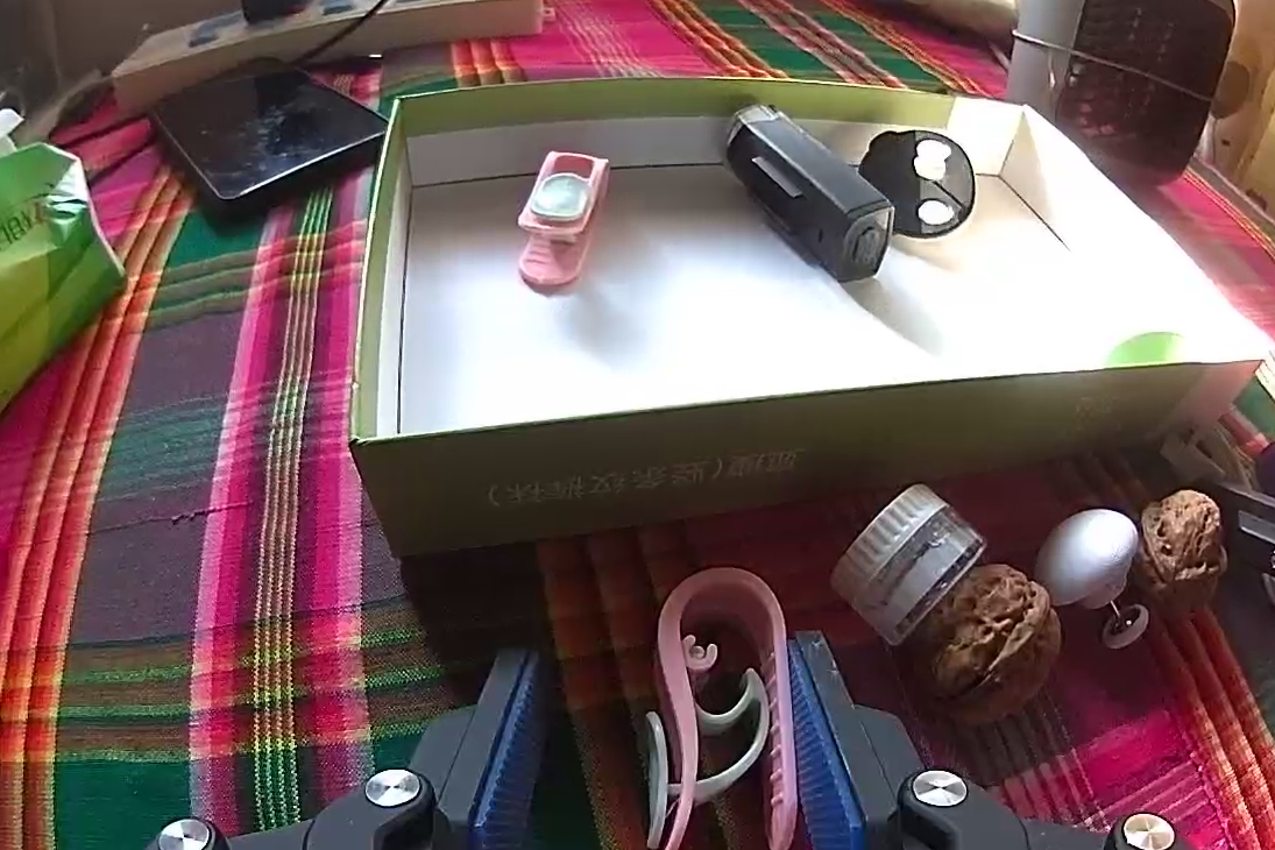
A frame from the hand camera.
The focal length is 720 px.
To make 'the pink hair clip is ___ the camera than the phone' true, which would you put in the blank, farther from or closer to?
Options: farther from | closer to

closer to

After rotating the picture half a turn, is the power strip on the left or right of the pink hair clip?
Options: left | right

right

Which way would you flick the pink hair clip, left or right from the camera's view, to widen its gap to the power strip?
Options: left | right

right

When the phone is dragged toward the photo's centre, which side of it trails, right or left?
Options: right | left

left

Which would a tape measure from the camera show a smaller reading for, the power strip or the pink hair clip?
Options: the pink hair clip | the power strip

the pink hair clip

